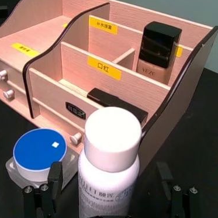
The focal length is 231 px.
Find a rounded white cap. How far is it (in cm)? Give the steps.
Pixel: (110, 148)
Opposite edges: (110, 172), (114, 107)
Apparent size = √((114 - 110)² + (172 - 107)²) = 65 px
Real size ≈ 4.1 cm
Depth = focal length × real size / apparent size = 231 × 4.1 / 65 = 14.6 cm
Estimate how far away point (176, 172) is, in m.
0.281
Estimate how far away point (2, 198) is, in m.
0.246
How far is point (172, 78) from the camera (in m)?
0.292
